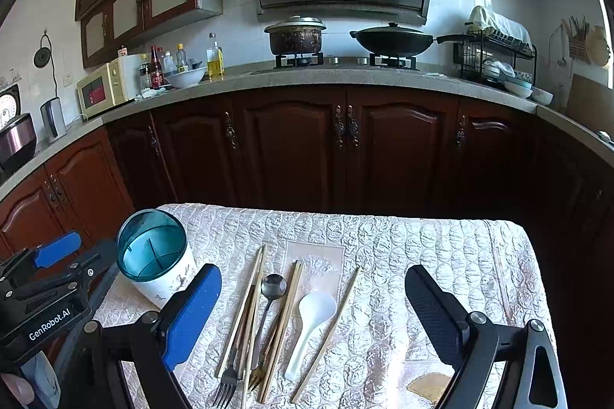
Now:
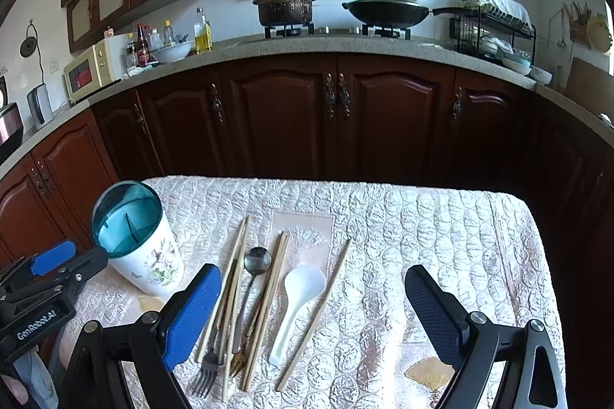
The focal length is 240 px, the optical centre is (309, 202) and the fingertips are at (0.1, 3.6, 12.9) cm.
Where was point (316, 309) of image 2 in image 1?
[328, 331]
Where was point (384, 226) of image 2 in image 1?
[390, 256]
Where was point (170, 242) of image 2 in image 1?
[193, 268]
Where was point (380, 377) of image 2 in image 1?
[385, 390]
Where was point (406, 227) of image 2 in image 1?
[410, 256]
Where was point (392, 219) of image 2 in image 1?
[397, 249]
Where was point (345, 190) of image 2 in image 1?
[354, 222]
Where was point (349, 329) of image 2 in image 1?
[357, 348]
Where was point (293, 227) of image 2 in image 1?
[307, 256]
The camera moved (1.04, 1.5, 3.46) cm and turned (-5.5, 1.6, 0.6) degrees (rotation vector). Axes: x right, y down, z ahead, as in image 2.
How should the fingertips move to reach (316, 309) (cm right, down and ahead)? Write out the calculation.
Match in image 1: (328, 331)
Lens distortion: too large to triangulate
Estimated depth ~ 28.2 cm
Right of the camera ~ 0.9 cm
Down from the camera ~ 13.6 cm
Offset = (right, down, depth) - fingertips = (0.9, 13.6, 28.2) - (0.1, 3.6, 12.9) = (0.8, 10.0, 15.3) cm
Would closing now pinch that exact spot? no
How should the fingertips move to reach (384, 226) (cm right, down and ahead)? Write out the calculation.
Match in image 1: (390, 256)
Lens distortion: small
With the camera's turn undone = (390, 256) rotated by (5.5, -1.6, -0.6) degrees = (382, 231)
Disparity in y = 231 - 226 = 5 px, too small to triangulate
Estimated depth ~ 35.5 cm
Right of the camera ~ 11.6 cm
Down from the camera ~ 3.8 cm
Offset = (right, down, depth) - fingertips = (11.6, 3.8, 35.5) - (0.1, 3.6, 12.9) = (11.5, 0.2, 22.6) cm
Would closing now pinch that exact spot? no
